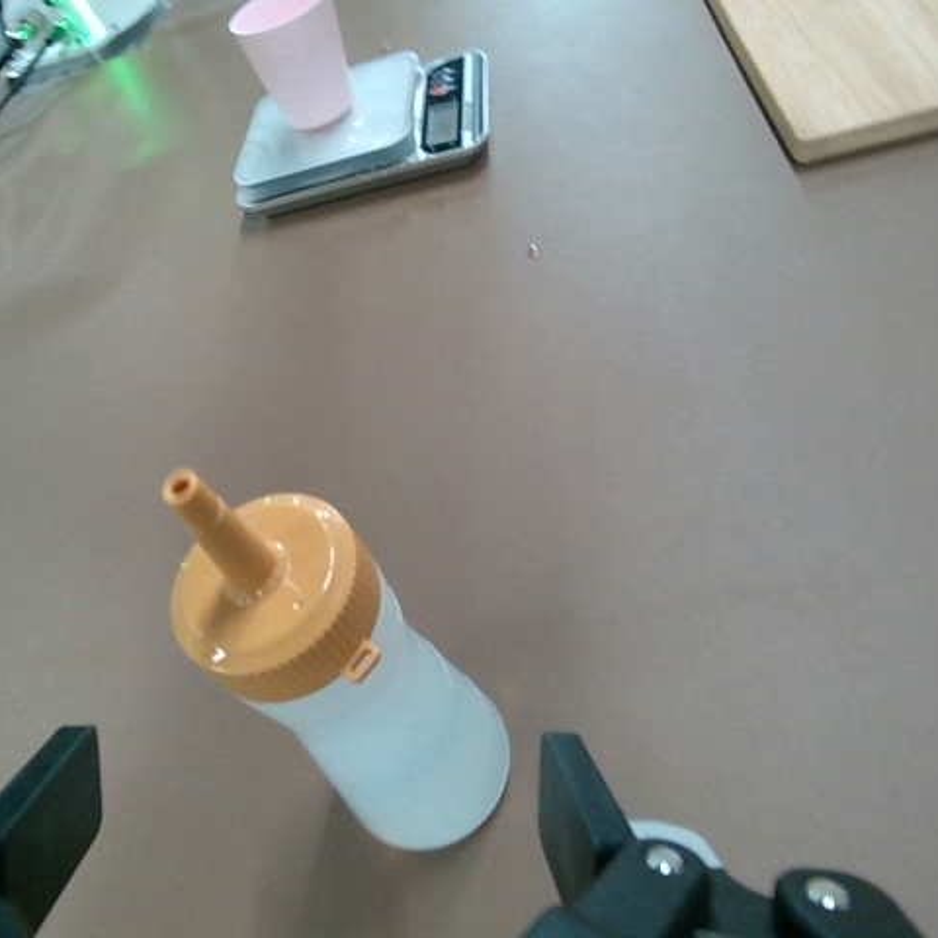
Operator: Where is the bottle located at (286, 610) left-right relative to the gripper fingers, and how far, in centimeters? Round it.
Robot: Should be 1 centimeter left.
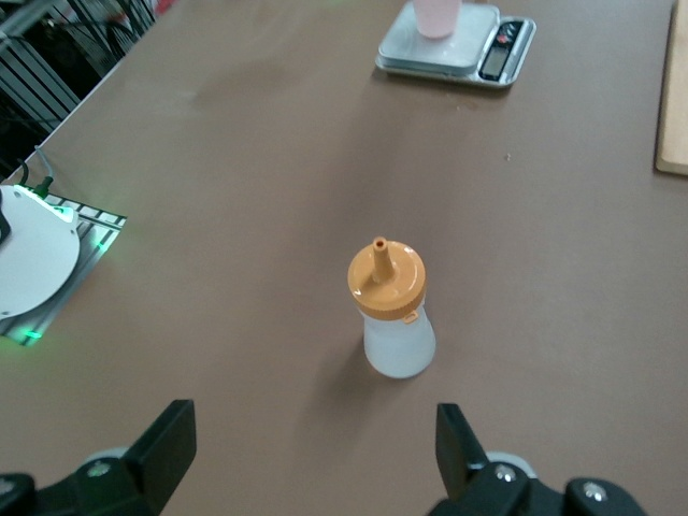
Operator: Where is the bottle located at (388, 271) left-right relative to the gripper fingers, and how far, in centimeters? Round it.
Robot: Should be 4 centimeters right.
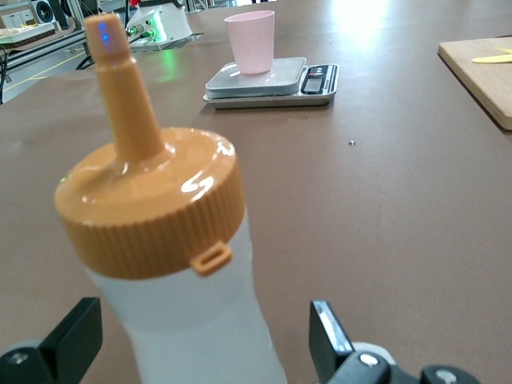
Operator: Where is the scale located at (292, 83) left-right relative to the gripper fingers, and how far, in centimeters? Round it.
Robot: Should be 10 centimeters right.
